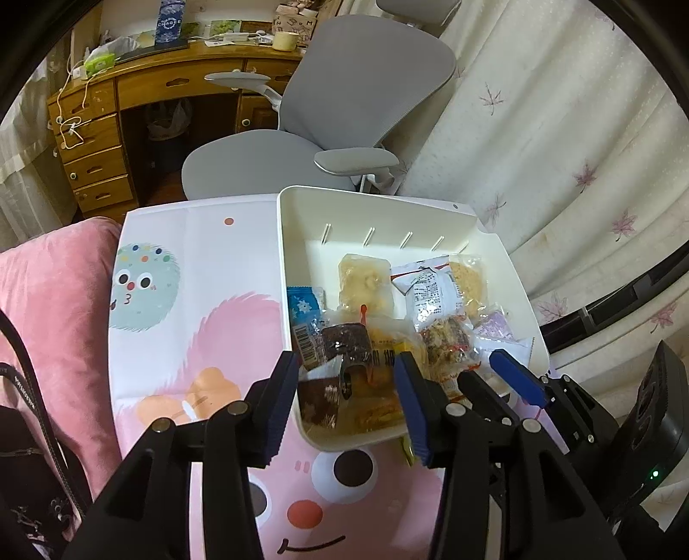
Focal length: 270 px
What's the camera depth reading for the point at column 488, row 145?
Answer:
Maybe 43.8cm.
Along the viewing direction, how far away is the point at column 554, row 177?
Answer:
Close to 33.3cm.
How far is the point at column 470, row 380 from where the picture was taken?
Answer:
Maybe 15.3cm.
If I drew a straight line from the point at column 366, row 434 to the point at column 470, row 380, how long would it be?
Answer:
It comes to 9.2cm.
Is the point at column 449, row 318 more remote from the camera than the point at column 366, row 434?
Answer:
yes
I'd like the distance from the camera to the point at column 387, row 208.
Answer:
Around 30.7cm.
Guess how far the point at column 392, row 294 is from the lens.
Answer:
Approximately 33.7cm.
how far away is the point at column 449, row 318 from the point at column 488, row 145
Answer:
42.7cm
